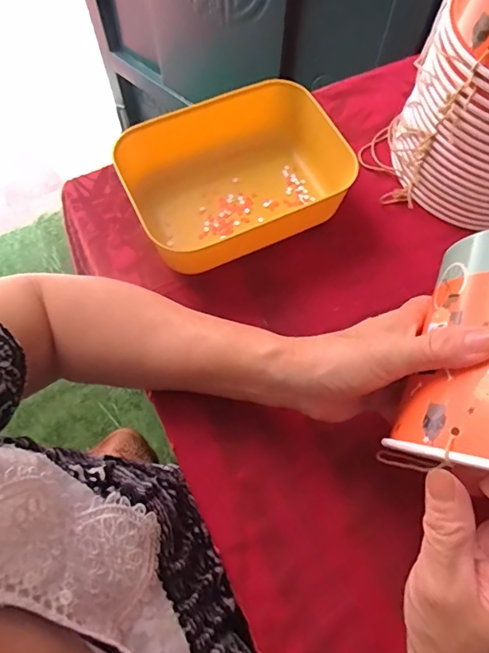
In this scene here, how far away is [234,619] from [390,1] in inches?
26.66

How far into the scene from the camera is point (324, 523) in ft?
1.119

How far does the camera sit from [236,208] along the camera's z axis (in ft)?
1.475

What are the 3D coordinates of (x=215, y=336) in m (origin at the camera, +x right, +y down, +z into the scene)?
(-0.020, 0.007, 0.323)

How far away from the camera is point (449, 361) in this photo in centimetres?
25.1

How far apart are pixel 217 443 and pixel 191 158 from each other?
0.282 m

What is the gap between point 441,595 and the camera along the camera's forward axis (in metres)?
0.221

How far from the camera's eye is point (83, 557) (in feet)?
0.830

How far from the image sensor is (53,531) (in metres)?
0.244

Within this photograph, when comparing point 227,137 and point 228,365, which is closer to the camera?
point 228,365

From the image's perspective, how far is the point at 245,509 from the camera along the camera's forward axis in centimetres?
34.7

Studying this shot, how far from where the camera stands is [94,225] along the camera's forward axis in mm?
444

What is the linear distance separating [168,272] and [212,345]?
13.2 centimetres

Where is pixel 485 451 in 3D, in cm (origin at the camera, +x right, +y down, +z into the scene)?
(11.9, 6.2, 23.0)

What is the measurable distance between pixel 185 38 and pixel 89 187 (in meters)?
0.622

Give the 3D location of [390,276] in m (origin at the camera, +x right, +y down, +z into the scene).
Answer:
(0.134, -0.046, 0.426)

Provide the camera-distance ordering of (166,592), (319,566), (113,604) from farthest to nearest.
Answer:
1. (319,566)
2. (166,592)
3. (113,604)

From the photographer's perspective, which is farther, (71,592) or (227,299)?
(227,299)

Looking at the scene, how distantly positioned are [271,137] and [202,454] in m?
0.317

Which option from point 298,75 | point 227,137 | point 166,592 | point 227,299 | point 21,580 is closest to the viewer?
point 21,580

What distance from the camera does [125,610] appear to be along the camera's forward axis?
0.265 m

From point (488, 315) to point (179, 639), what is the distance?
0.262 metres
